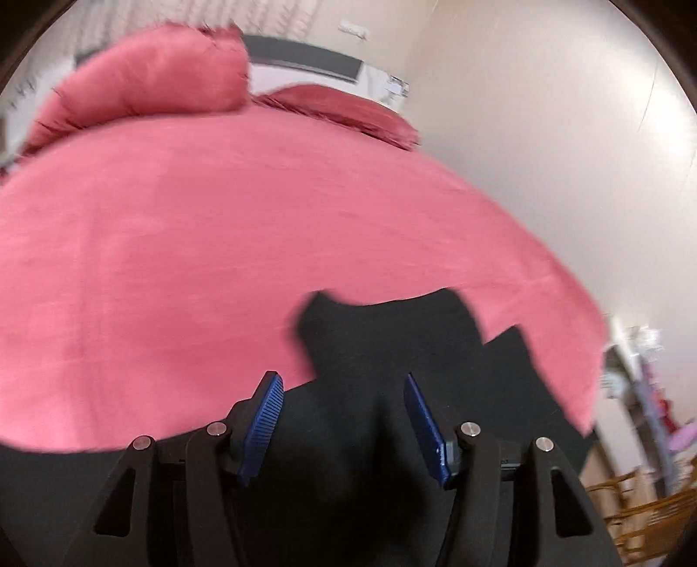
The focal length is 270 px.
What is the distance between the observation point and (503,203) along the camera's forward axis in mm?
1328

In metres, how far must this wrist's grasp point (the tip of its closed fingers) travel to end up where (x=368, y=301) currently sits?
0.172

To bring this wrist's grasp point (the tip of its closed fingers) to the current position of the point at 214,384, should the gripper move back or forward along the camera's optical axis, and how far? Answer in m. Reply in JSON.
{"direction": "forward", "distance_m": 0.050}

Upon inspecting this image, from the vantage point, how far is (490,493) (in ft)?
0.158

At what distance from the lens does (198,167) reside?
0.385 m

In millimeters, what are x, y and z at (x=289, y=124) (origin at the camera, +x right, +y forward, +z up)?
(-176, 729, 591)

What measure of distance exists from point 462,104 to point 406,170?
1290 millimetres

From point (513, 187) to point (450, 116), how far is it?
2.266 ft

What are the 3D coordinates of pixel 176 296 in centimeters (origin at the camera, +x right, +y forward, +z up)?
(-15.4, 21.4, 0.7)

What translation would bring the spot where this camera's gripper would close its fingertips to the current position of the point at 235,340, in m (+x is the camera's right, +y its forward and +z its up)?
(-0.090, 0.081, 0.006)

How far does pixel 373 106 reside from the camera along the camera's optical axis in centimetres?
92.1

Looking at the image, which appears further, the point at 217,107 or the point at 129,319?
the point at 217,107

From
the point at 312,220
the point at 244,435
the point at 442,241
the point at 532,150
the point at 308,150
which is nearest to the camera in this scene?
the point at 244,435

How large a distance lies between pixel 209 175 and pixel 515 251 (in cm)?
74.4

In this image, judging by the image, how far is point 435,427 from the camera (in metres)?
0.080

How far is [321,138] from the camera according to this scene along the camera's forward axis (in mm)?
694

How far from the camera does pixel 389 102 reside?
5.271 ft

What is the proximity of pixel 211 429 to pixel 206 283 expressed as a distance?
0.636 feet

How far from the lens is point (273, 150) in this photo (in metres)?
0.517

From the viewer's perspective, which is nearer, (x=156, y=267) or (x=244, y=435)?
(x=244, y=435)

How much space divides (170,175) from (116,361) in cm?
34.3

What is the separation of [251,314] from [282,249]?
0.342 feet

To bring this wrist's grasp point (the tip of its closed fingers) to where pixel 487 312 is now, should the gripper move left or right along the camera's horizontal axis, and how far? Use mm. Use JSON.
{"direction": "right", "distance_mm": 220}

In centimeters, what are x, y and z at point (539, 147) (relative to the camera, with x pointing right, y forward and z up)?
(112.9, 102.3, 90.0)

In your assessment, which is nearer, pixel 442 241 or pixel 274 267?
pixel 274 267

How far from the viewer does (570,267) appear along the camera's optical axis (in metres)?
1.073

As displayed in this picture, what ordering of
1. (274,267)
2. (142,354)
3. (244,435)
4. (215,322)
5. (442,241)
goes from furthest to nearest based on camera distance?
(442,241) → (274,267) → (215,322) → (142,354) → (244,435)
